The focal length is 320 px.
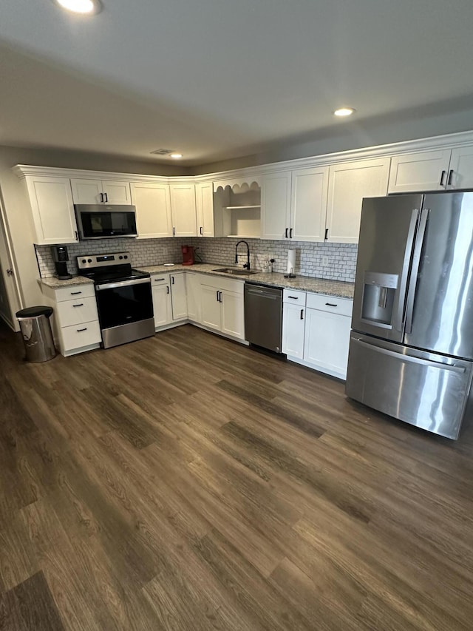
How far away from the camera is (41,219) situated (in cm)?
396

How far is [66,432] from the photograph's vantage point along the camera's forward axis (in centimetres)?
269

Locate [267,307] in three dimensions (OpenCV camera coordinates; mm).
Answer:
(379, -100, 3951)

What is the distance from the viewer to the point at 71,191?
4.09m

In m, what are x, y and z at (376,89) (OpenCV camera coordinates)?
(1.00, -1.61, 2.28)

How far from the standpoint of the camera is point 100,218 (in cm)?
436

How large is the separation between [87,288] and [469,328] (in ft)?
13.2

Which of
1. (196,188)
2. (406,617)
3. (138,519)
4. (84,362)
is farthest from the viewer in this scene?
(196,188)

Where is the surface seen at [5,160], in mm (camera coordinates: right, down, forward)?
(-2841, -1909, 3934)

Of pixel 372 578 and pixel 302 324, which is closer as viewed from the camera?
pixel 372 578

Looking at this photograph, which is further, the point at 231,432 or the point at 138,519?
the point at 231,432

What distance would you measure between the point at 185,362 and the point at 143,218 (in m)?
2.38

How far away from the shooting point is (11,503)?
202 cm

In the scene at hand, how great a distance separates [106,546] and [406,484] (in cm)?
190

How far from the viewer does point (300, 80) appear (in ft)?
6.89

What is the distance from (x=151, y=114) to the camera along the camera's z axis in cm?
271

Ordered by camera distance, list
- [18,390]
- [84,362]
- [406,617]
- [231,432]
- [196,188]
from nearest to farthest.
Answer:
[406,617] → [231,432] → [18,390] → [84,362] → [196,188]

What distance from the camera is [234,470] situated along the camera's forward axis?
7.45 feet

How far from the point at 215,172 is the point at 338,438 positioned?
415 centimetres

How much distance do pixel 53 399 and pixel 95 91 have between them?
107 inches

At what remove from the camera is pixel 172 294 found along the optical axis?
5035 mm

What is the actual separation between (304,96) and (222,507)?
2.92 meters

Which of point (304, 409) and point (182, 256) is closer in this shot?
point (304, 409)
